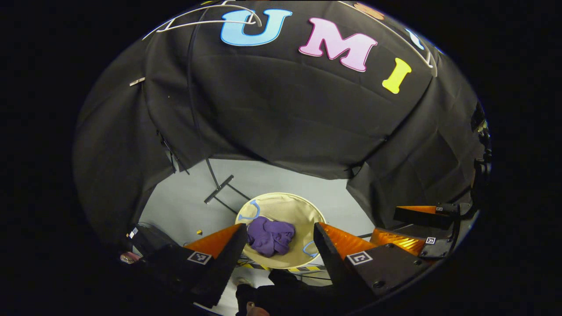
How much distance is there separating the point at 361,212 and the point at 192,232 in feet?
4.36

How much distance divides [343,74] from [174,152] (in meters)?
1.28

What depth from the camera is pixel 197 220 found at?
0.78 m

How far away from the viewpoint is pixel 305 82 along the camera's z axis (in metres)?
0.58

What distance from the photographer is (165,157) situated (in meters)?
0.90

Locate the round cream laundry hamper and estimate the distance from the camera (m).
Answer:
(307, 211), 0.588 m

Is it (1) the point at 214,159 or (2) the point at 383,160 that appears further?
(1) the point at 214,159

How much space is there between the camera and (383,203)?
829 mm

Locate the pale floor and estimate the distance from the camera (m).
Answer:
(184, 206), 0.824 m

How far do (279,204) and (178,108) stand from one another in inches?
34.51

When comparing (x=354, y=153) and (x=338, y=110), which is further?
(x=354, y=153)

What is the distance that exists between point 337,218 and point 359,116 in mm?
848

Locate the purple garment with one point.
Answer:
(269, 237)

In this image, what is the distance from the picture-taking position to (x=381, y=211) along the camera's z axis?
828mm

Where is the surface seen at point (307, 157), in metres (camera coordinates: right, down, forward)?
(0.206, -0.020, 1.054)

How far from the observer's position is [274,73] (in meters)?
0.54

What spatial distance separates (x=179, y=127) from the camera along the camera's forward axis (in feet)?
2.52

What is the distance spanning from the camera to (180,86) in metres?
0.53

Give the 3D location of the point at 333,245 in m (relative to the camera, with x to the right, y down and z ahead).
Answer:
(0.043, 0.079, 0.089)

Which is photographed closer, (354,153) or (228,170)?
(354,153)
